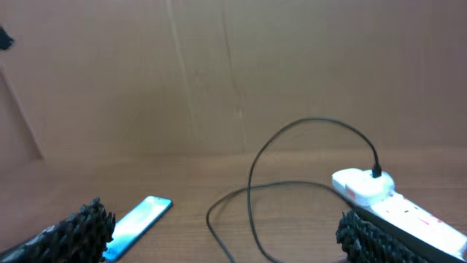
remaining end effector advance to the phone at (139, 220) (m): 0.278
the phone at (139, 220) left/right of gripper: left
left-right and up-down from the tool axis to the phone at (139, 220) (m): left by 0.185; down by 0.284
